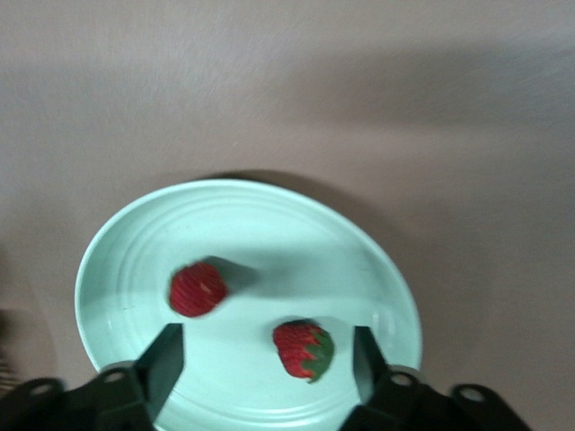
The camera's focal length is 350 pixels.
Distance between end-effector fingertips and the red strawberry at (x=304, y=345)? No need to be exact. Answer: Around 30 millimeters.
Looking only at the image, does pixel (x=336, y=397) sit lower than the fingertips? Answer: Yes.
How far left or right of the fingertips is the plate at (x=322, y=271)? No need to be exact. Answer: 28 millimeters to the right.
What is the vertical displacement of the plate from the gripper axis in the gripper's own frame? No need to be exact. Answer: 31 millimeters up.
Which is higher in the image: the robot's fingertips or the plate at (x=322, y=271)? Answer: The plate at (x=322, y=271).
